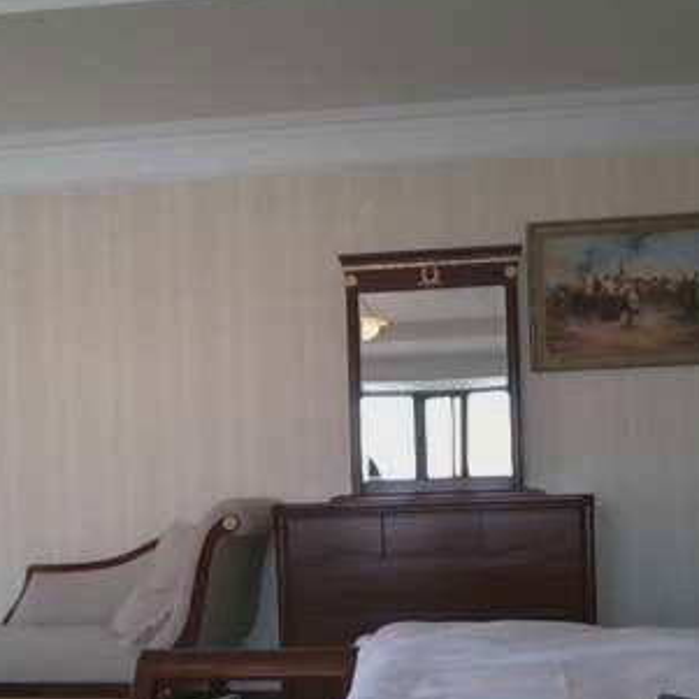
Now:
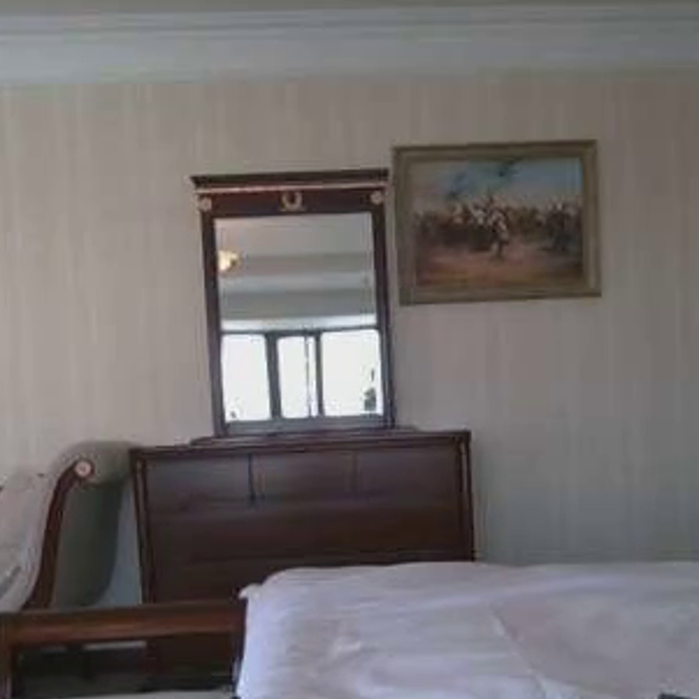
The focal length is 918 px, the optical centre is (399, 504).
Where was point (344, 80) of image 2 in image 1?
[482, 163]
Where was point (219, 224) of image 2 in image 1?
[363, 298]
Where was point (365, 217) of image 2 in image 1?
[499, 289]
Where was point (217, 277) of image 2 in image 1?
[360, 347]
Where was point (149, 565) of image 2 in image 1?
[287, 613]
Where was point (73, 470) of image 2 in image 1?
[221, 524]
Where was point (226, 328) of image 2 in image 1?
[375, 390]
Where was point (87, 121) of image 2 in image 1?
[248, 209]
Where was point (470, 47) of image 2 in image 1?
[603, 128]
